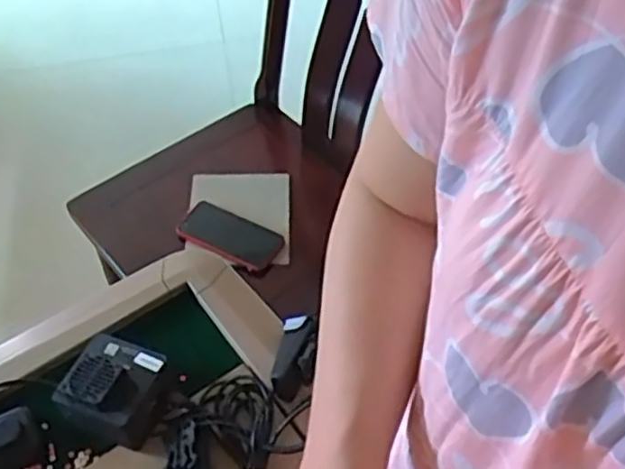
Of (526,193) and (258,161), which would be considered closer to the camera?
(526,193)

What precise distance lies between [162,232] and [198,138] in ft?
0.580

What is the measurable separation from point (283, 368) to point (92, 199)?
68.4cm

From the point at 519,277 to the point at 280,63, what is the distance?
1050mm

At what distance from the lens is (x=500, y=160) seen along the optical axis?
299mm

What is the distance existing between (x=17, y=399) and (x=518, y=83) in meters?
0.512

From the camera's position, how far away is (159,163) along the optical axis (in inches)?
47.60

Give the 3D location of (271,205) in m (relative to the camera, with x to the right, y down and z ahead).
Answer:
(-0.067, -0.048, 1.171)

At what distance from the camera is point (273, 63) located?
1.270 metres

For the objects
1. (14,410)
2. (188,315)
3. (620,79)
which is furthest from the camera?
(188,315)

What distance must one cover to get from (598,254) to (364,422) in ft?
0.576

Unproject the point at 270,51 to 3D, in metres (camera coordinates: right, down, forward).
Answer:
(-0.075, -0.322, 1.257)

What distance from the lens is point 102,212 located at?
1.159m

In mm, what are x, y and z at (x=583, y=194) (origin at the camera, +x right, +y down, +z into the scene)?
(98, -14, 263)

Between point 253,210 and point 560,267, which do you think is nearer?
point 560,267

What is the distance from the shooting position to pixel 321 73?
113.4cm

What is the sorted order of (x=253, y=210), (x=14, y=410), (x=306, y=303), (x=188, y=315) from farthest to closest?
(x=253, y=210) → (x=306, y=303) → (x=188, y=315) → (x=14, y=410)

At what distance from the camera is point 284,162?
1276 millimetres

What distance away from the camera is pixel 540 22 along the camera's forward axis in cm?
26.4

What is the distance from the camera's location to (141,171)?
3.903ft

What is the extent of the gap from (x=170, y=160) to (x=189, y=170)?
0.036 metres

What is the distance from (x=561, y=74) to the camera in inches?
10.36
